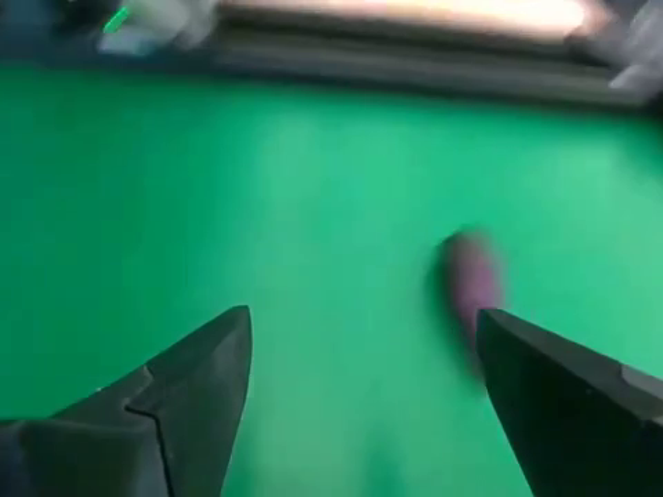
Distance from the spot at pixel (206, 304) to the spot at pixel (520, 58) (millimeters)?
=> 269
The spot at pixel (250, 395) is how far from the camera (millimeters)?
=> 150
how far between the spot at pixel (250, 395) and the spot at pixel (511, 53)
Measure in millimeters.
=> 288
